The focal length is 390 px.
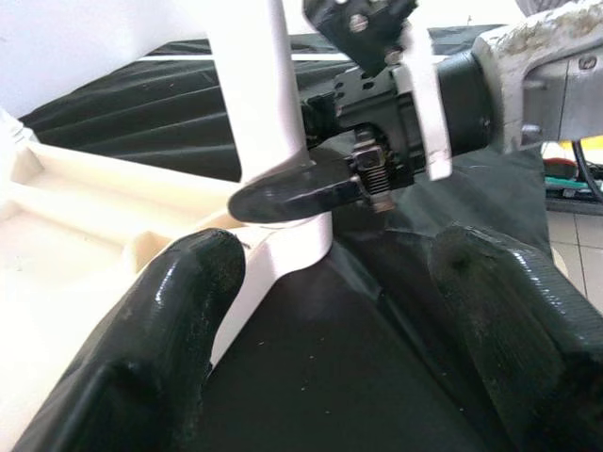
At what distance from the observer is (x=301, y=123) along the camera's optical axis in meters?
0.20

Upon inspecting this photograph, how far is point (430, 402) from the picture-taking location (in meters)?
0.18

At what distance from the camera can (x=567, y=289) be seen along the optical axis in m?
0.06

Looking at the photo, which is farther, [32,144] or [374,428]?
[32,144]

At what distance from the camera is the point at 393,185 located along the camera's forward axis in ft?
0.61

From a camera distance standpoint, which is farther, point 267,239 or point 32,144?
point 32,144

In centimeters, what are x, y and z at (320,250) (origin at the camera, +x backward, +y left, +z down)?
(-24.3, -1.1, 1.5)

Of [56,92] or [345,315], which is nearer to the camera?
[345,315]

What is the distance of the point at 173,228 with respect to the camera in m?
0.26

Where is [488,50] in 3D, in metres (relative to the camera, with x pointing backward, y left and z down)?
(-0.152, -0.075, -0.071)

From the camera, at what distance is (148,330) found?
0.06 meters

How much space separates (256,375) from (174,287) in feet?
0.48

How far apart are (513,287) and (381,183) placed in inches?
4.55

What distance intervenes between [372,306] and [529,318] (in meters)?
0.16

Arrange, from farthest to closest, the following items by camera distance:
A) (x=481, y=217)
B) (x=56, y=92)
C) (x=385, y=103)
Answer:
(x=56, y=92) → (x=481, y=217) → (x=385, y=103)

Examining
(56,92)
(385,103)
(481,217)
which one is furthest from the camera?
(56,92)

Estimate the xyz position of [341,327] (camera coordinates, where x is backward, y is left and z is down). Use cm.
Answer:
(-21.5, -2.2, 5.6)

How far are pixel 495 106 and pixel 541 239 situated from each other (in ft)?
0.40

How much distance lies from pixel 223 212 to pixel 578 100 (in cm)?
18.3

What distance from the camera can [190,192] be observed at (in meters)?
0.27

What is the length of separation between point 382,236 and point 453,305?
173mm

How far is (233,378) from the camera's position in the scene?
7.93 inches

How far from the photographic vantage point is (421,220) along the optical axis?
0.27 m
